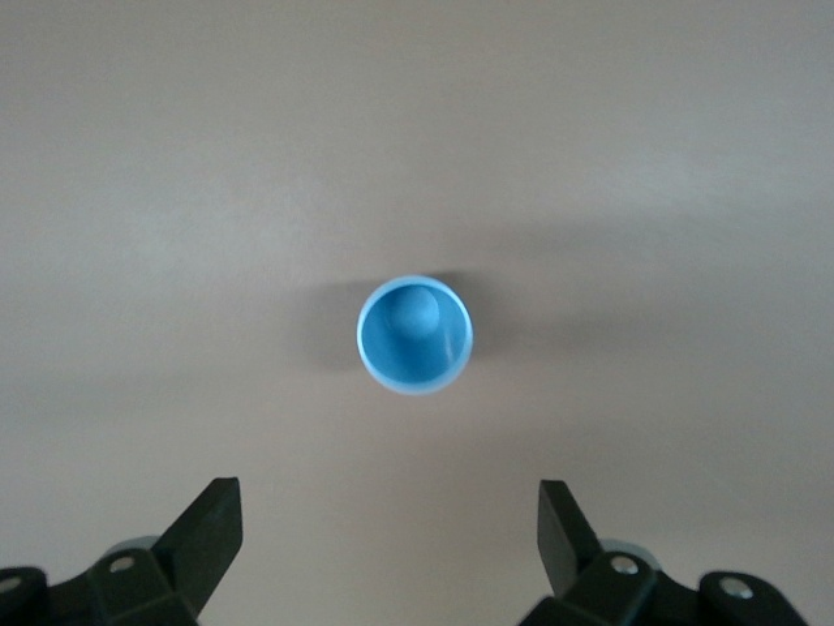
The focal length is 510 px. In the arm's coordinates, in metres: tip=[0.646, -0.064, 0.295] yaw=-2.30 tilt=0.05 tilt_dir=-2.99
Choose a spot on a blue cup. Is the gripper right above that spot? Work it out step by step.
Blue cup: pixel (415, 335)
Spot straight below the gripper: (395, 378)
Error right in the image ≈ 0.016 m
Error up in the image ≈ 0.015 m
Image right, in the arm's axes = (cos(yaw), sin(yaw)) = (cos(-2.30), sin(-2.30)) = (-0.666, -0.746)
Image up, in the arm's axes = (-sin(yaw), cos(yaw)) = (0.746, -0.666)
Move = error right × image right + error up × image up = 0.016 × (-0.666, -0.746) + 0.015 × (0.746, -0.666) = (0.001, -0.022) m
New position = tip + move = (0.646, -0.064) + (0.001, -0.022) = (0.647, -0.086) m
Length of the move = √(0.001² + (-0.022)²) = 0.022 m
Lined up (within 0.02 m)? 0.022 ≥ 0.02, so no
